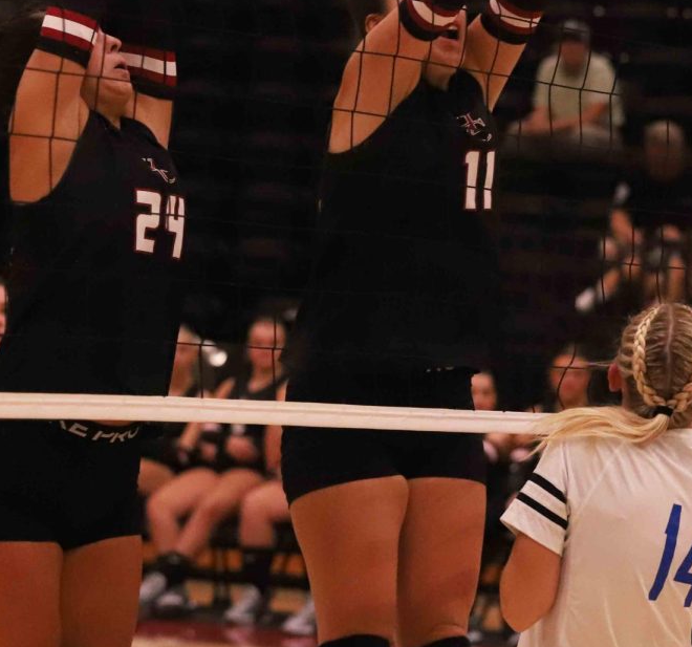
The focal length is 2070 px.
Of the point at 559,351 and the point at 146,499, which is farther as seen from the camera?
the point at 146,499

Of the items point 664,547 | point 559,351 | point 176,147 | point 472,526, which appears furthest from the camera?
point 176,147

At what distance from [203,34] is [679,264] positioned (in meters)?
3.88

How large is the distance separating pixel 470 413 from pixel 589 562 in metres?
0.83

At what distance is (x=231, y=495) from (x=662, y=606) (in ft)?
26.7

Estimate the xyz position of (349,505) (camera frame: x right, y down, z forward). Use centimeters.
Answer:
(1, 38, 434)

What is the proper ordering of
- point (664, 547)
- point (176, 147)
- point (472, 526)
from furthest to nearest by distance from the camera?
point (176, 147)
point (472, 526)
point (664, 547)

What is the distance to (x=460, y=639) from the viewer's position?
4.49m

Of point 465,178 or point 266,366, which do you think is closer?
point 465,178

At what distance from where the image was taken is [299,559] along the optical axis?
12.6 metres

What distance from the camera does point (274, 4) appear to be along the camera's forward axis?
11273 millimetres

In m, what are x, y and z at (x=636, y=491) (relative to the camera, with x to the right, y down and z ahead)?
(0.52, 0.30, 3.69)

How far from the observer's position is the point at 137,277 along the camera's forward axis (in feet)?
13.4

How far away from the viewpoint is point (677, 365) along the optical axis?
12.4 feet

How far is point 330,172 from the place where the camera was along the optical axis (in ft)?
14.9

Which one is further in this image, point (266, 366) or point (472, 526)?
point (266, 366)

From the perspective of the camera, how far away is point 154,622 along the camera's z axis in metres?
11.7

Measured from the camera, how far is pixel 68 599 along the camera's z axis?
3993mm

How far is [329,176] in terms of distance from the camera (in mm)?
4535

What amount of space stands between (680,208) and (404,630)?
683 cm

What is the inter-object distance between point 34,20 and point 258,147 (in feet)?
26.4

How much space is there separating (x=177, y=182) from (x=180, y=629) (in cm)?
750

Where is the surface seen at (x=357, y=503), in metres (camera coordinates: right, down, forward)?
(0.02, 0.38, 4.34)
